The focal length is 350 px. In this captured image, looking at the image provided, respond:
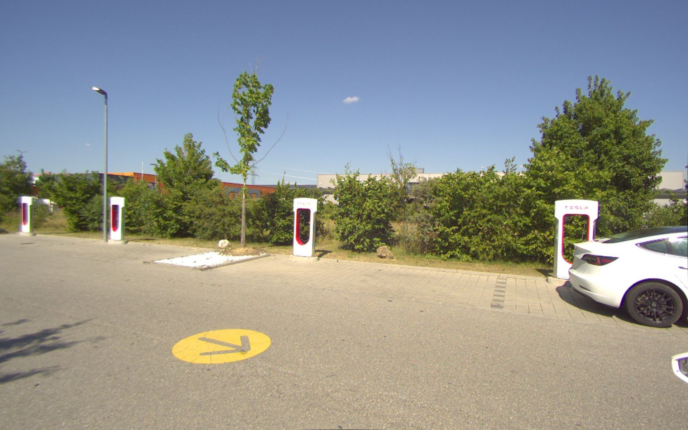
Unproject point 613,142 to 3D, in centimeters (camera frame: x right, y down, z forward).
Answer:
(871, -237, 1152)

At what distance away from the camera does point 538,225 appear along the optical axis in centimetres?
1047

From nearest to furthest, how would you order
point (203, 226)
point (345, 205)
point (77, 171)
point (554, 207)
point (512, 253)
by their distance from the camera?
point (554, 207) → point (512, 253) → point (345, 205) → point (203, 226) → point (77, 171)

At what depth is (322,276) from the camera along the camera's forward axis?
8.01m

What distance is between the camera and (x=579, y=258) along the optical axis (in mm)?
5915

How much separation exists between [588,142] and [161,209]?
17.4 meters

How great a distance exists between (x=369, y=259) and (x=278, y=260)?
2.64m

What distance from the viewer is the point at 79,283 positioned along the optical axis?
6710mm

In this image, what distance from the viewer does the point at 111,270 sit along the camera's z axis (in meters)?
8.28

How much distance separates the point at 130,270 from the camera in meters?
8.20

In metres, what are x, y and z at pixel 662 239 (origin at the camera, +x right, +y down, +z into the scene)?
(4.79, 0.33, 5.36)

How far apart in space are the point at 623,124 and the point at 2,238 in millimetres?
23857

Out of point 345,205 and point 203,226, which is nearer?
point 345,205

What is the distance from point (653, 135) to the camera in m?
11.9

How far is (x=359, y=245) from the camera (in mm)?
12533

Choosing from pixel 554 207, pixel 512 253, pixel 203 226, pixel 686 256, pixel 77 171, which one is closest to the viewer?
pixel 686 256

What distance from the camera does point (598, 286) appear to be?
18.3 feet

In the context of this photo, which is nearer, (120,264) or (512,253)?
(120,264)

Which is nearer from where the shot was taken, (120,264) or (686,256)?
(686,256)

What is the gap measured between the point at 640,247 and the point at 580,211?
2.33 metres

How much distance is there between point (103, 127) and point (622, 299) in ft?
58.5

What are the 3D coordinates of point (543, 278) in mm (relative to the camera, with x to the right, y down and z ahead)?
(4459, 1324, 8009)

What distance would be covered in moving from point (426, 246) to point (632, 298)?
704cm
